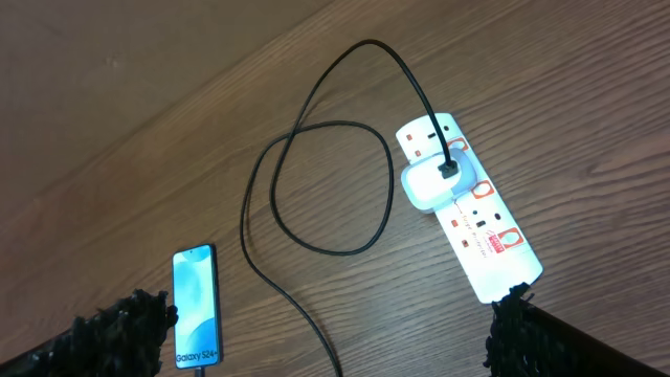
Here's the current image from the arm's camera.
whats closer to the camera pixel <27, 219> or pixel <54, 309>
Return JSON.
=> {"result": "pixel <54, 309>"}
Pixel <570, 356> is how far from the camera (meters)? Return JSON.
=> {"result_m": 0.066}
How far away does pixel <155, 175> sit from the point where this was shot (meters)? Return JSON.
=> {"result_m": 0.573}
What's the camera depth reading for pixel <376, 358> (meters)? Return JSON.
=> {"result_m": 0.368}
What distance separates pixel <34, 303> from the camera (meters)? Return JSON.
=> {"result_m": 0.617}
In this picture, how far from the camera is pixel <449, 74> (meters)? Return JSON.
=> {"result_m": 0.414}
